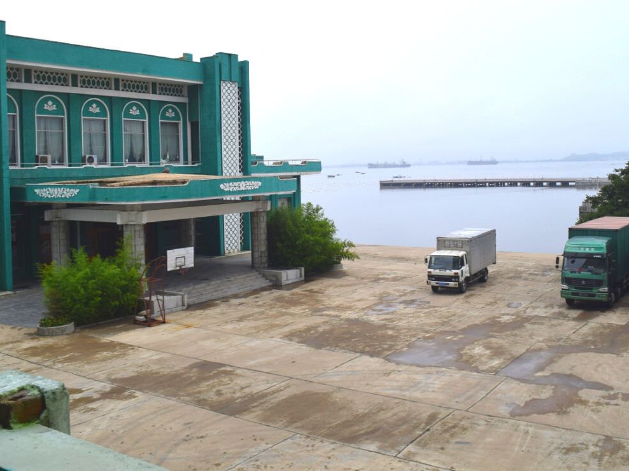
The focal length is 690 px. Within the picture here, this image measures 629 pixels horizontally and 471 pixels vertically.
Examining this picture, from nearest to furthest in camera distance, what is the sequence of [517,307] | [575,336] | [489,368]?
[489,368]
[575,336]
[517,307]

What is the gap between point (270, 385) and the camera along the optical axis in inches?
758

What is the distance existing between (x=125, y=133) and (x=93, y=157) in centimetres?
279

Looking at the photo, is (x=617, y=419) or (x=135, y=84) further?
(x=135, y=84)

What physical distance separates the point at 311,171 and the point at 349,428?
35.2m

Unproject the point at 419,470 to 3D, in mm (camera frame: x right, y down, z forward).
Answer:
(2012, 4526, 13278)

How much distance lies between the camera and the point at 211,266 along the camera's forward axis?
38609 mm

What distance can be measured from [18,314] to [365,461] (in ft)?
66.6

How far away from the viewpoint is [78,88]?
119 feet

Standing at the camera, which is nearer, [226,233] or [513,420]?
[513,420]

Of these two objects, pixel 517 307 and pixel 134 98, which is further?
pixel 134 98

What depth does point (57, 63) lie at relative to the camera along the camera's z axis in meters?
34.3

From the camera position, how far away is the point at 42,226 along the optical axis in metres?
36.0

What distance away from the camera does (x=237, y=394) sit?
18501mm

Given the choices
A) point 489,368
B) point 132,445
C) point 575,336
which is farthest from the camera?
point 575,336

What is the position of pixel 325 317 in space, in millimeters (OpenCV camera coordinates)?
(432, 3360, 28374)

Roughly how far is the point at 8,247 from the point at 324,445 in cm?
2328

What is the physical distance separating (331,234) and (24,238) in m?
16.2

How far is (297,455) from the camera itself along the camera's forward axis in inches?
560

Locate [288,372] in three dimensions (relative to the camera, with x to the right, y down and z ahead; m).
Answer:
(-0.76, 4.06, 20.50)

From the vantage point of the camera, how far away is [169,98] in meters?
41.4

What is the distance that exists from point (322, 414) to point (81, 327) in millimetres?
14035

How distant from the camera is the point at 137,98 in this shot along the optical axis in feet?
129
